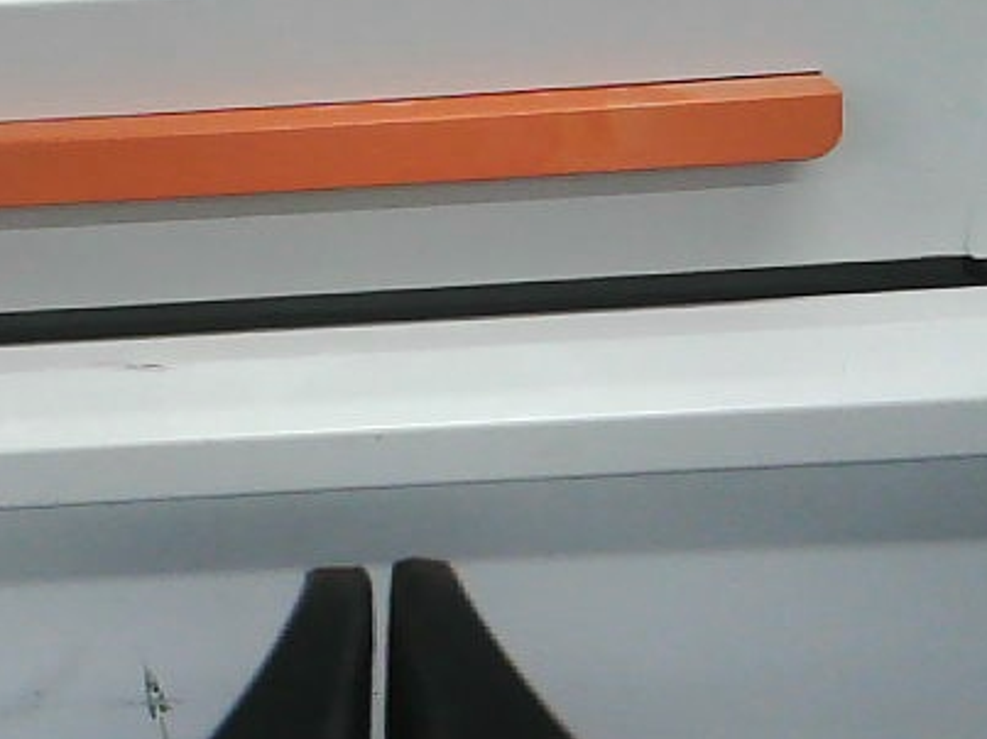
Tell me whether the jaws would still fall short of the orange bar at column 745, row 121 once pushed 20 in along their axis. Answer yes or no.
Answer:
no
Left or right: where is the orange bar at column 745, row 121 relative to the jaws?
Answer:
right
